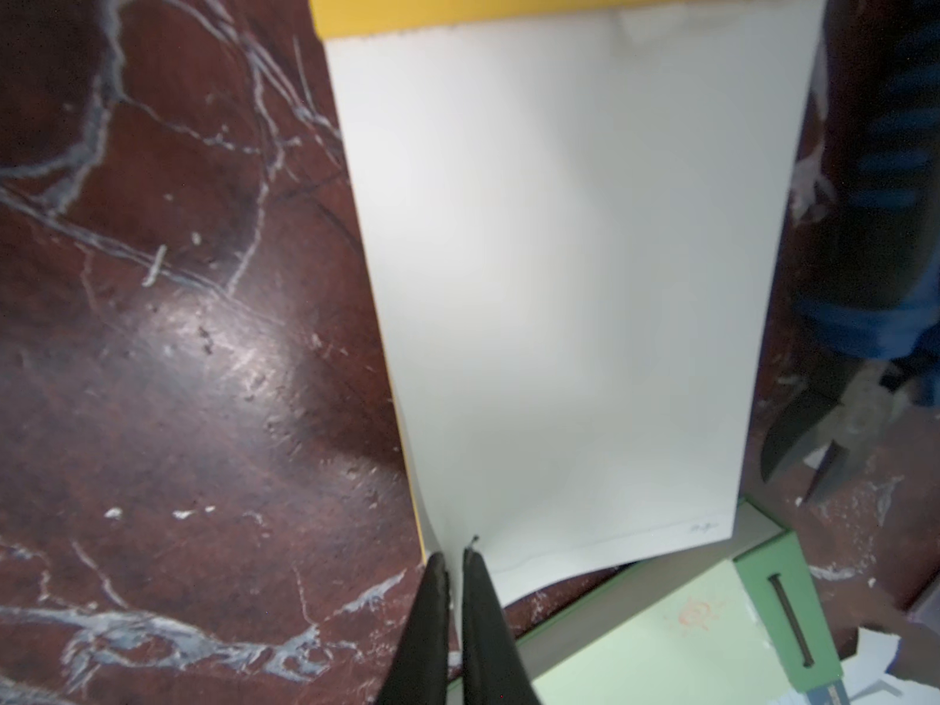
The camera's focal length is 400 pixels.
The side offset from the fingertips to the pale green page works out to 82 millimeters to the right.
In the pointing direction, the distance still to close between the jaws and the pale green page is 16 millimeters.
